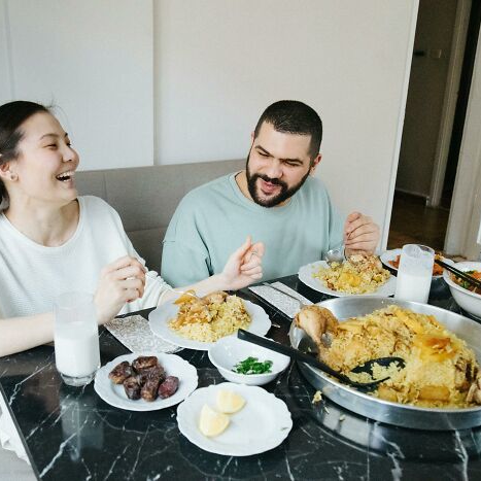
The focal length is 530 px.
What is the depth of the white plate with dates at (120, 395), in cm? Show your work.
Edge pixels: (93, 382), (197, 382)
True size ~ 20.7 cm
Size in pixels = 197 - 93 = 104 px
Distance = focal length * true size / size in pixels = 530 * 20.7 / 104 = 105.5 cm
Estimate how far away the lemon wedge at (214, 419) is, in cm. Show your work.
Edge pixels: (198, 414), (227, 428)
True size ~ 5.5 cm
Size in pixels = sqrt((227 - 198)**2 + (428 - 414)**2) = 32 px
Distance = focal length * true size / size in pixels = 530 * 5.5 / 32 = 91.1 cm
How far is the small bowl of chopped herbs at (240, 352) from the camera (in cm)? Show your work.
Edge pixels: (208, 349), (277, 376)
True size ~ 15.6 cm
Size in pixels = sqrt((277 - 208)**2 + (376 - 349)**2) = 74 px
Distance = focal length * true size / size in pixels = 530 * 15.6 / 74 = 111.7 cm
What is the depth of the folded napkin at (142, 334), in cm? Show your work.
Edge pixels: (105, 325), (181, 348)
True size ~ 19.3 cm
Size in pixels = sqrt((181 - 105)**2 + (348 - 325)**2) = 79 px
Distance = focal length * true size / size in pixels = 530 * 19.3 / 79 = 129.5 cm
